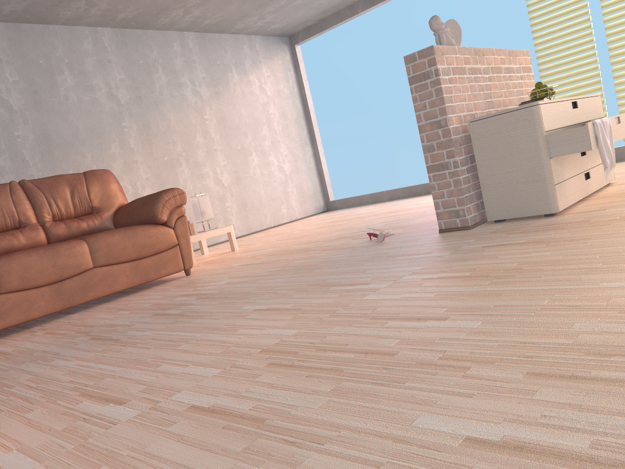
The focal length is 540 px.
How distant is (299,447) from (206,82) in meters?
5.95

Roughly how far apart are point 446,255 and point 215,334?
44.5 inches

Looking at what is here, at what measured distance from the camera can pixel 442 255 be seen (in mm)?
2531

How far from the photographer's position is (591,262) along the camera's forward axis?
1.81 metres

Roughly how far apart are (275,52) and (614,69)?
4094mm

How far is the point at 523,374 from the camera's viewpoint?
3.59 feet

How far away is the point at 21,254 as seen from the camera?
3.19 metres

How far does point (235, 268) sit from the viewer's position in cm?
378

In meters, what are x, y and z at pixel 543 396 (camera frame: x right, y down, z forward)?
(0.42, 0.29, 0.99)

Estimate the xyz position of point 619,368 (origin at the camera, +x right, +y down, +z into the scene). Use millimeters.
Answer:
(582, 254, 1025)

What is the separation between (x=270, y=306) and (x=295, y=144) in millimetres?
5310

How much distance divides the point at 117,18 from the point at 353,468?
5.53 metres

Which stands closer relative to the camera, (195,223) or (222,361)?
(222,361)

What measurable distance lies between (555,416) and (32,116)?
5.21 metres

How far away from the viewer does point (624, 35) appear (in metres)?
4.88

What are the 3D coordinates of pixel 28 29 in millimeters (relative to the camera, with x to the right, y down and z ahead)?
(-2622, -1899, 5005)

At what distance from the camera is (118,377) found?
1741 mm

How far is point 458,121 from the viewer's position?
3.13m

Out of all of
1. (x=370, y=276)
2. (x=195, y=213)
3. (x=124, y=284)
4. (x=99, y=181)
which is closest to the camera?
(x=370, y=276)

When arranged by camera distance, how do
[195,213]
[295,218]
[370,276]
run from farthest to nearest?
[295,218], [195,213], [370,276]

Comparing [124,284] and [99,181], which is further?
[99,181]

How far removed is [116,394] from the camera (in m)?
1.58

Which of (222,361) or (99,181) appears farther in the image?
(99,181)
